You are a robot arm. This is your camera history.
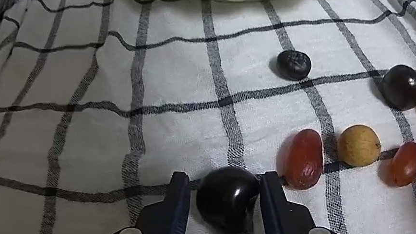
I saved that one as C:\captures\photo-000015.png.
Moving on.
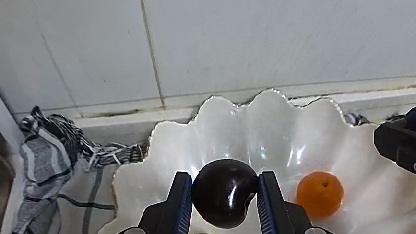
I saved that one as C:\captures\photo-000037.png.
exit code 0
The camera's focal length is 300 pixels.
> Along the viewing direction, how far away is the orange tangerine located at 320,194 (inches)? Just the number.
9.9
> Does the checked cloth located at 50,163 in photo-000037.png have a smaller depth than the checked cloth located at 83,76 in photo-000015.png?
no
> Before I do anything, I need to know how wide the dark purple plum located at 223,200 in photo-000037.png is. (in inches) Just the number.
1.0
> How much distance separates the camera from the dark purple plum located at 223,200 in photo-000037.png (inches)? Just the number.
4.4
